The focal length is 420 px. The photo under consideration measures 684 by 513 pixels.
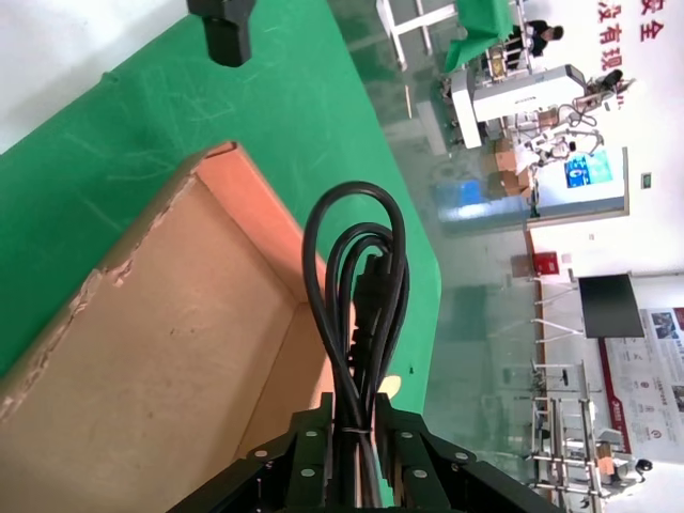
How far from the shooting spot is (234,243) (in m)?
0.354

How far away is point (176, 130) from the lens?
315 millimetres

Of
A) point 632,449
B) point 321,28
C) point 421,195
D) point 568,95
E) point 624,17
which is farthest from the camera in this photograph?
point 632,449

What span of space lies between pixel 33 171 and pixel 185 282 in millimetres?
117

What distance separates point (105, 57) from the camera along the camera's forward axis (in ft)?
0.908

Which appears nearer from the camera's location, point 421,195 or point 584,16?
point 421,195

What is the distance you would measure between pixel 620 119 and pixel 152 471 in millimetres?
6641

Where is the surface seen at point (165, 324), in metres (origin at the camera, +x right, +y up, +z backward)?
(-0.124, -0.046, -0.288)

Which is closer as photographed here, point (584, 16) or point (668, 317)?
point (584, 16)

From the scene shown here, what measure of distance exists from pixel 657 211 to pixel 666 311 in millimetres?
1529

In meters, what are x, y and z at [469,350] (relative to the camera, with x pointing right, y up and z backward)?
(1.173, -0.858, -3.906)

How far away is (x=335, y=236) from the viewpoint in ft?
1.647

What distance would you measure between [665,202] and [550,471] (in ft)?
13.340

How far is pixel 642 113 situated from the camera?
5277 mm

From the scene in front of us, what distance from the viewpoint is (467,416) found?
3.610 m

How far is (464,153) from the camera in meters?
4.659

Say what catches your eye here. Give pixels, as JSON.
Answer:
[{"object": "coiled cord", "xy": [359, 288]}]

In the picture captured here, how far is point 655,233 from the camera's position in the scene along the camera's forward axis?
6.223 metres
